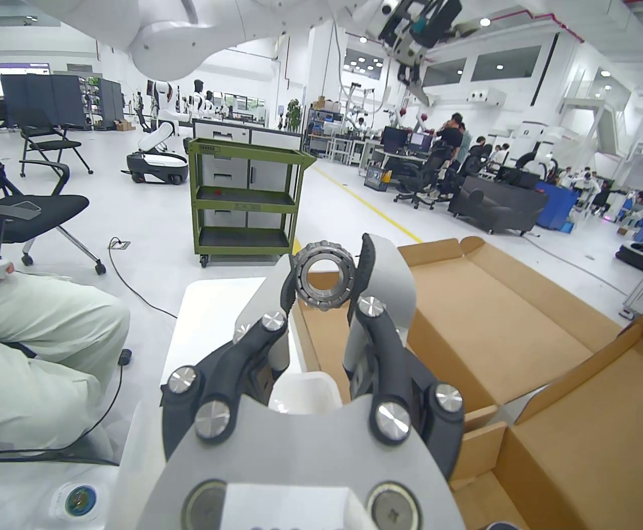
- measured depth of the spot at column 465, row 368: 0.3 m
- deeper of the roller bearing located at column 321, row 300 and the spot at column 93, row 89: the spot at column 93, row 89
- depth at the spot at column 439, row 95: 5.9 m
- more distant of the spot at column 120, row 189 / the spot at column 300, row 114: the spot at column 300, row 114
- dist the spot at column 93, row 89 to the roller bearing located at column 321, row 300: 7.1 m
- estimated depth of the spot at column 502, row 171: 3.1 m
